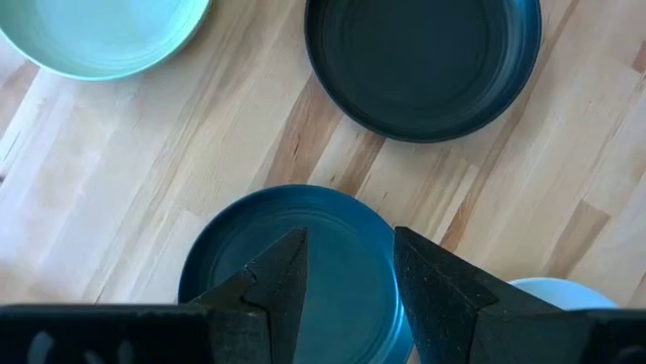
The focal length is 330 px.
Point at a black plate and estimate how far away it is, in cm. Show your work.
Pixel: (422, 62)
Edges: (315, 71), (530, 71)
Apparent span = 530 - 315 = 215 px
Actual span ≈ 18.0 cm
Depth = focal length × actual span / apparent span = 330 × 18.0 / 215 = 27.6 cm
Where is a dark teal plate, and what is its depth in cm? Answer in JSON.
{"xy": [355, 330], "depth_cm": 28.6}
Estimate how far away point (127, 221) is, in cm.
29.9
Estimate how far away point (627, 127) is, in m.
0.296
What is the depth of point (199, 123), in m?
0.298
